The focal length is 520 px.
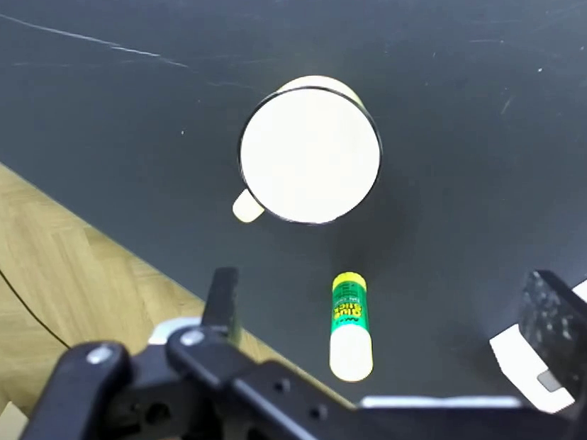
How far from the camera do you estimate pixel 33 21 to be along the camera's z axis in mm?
408

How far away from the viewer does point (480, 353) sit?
1.615 feet

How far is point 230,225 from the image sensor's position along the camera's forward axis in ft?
1.507

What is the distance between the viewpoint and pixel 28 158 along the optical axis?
450mm

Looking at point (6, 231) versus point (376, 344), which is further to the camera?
point (6, 231)

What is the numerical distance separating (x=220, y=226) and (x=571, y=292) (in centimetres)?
34.9

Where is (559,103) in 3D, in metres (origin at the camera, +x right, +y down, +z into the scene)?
(0.201, -0.088, 0.398)

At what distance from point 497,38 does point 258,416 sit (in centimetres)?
37.4

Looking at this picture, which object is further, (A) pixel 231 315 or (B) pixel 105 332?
(B) pixel 105 332

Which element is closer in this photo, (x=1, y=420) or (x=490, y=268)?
(x=490, y=268)

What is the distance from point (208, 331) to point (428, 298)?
385 millimetres

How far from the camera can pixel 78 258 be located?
4.373 ft

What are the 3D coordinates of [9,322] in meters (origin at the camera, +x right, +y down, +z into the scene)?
(-0.792, 0.287, 1.434)

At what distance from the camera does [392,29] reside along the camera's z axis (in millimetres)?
387

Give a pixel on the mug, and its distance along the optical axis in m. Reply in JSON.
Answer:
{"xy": [312, 156], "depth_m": 0.340}

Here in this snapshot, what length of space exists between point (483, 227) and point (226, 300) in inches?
14.02

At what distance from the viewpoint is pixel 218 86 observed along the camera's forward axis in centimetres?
41.3

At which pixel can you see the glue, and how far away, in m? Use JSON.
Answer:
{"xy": [349, 313], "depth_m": 0.406}

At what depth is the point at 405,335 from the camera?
49.0 cm
